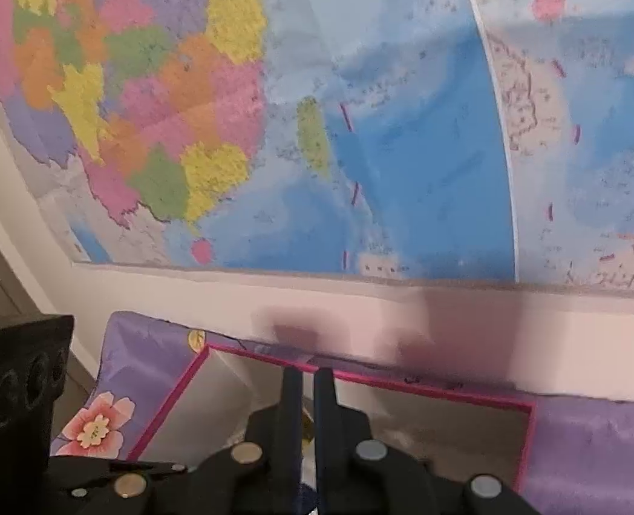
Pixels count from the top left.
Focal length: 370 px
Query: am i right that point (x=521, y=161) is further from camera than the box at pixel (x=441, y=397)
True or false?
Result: false
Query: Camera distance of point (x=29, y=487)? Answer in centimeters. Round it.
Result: 9 cm
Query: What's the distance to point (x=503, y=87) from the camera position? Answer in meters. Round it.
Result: 0.14 m
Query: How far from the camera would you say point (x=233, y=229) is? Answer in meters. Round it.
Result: 0.31 m
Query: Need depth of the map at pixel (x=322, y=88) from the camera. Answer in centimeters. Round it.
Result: 19 cm
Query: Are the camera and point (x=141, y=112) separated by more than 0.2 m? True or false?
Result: true
